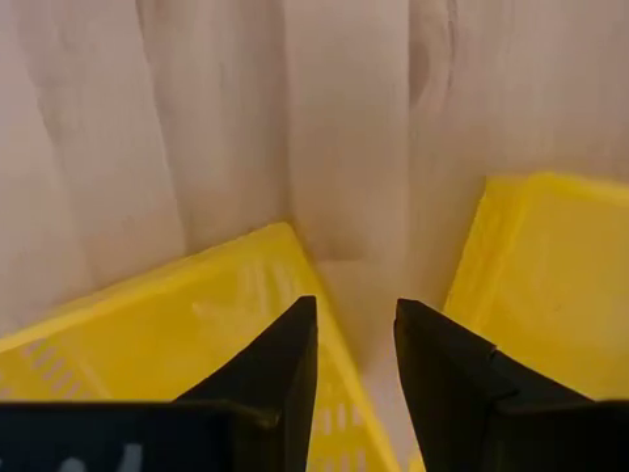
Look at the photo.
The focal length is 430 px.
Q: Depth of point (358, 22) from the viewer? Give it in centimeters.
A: 14.0 centimeters
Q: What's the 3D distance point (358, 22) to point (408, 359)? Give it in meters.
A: 0.109 meters
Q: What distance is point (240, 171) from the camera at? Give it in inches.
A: 6.4 inches
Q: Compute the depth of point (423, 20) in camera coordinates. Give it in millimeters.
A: 138 millimeters
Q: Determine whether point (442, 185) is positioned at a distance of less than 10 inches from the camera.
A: yep
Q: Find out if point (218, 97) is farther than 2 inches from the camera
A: yep
